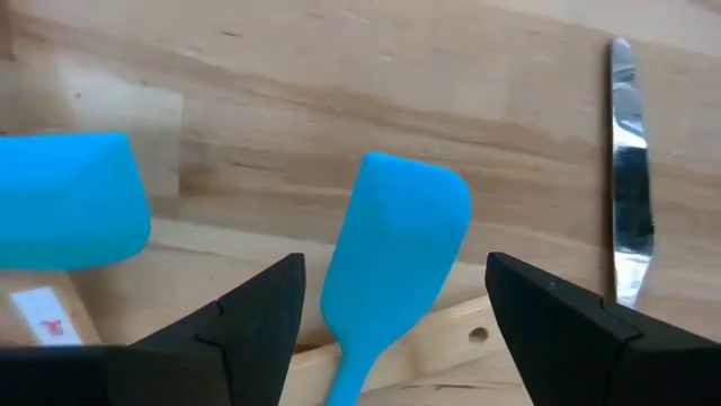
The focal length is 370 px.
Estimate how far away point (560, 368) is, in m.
0.073
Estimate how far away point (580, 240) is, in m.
0.142
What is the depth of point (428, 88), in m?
0.123
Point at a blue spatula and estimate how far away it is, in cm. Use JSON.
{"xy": [397, 244], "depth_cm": 10.8}
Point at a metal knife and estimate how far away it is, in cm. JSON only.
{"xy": [629, 185], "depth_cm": 13.6}
